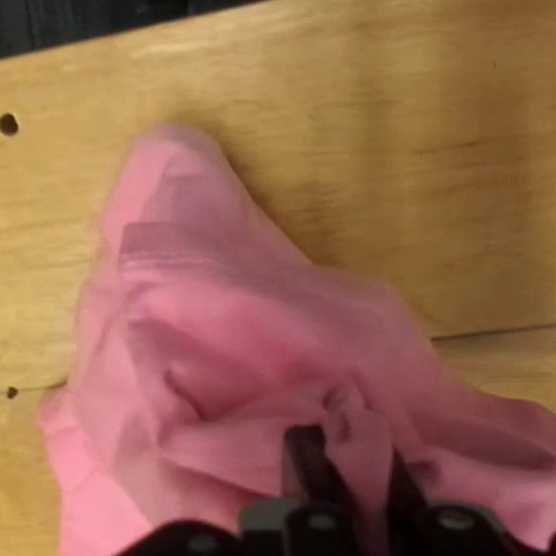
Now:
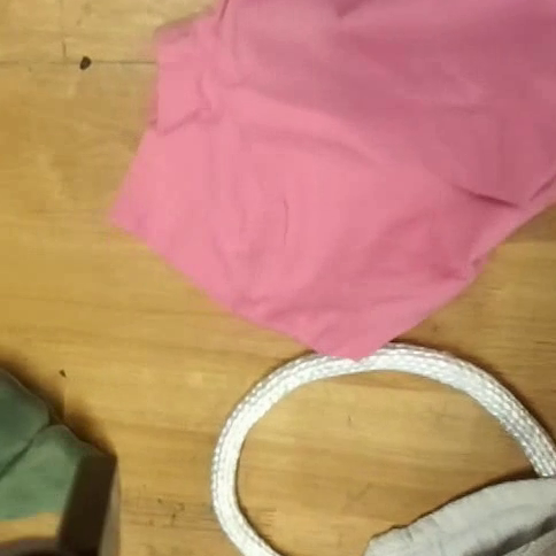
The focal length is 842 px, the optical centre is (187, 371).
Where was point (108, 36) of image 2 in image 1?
[29, 366]
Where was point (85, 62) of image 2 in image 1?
[12, 392]
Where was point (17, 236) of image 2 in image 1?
out of view
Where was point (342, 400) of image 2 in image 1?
out of view
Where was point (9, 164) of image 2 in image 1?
out of view
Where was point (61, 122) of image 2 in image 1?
out of view
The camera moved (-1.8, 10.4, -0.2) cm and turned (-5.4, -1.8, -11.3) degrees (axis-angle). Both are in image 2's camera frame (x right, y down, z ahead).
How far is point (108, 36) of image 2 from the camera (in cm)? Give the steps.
In image 1: (29, 366)
Lens distortion: small
Corrected for the turn = (29, 366) rotated by (5.4, 1.8, 11.3) degrees = (67, 259)
Disparity in y = 259 - 36 = 223 px
Pixels from centre = 259 - 371 = -112 px
Depth = (focal length · move down - pixels from centre · move ahead) / disparity = (842 · 10.4 - (-112) · (-0.2)) / 223 = (8756.8 - 22.4) / 223 = 8734.4 / 223 = 39.2 cm
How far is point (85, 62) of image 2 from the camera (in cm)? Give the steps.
In image 1: (12, 392)
Lens distortion: small
Corrected for the turn = (12, 392) rotated by (5.4, 1.8, 11.3) degrees = (46, 281)
Disparity in y = 281 - 62 = 219 px
Pixels from centre = 281 - 371 = -90 px
Depth = (focal length · move down - pixels from centre · move ahead) / disparity = (842 · 10.4 - (-90) · (-0.2)) / 219 = (8756.8 - 18) / 219 = 8738.8 / 219 = 39.9 cm
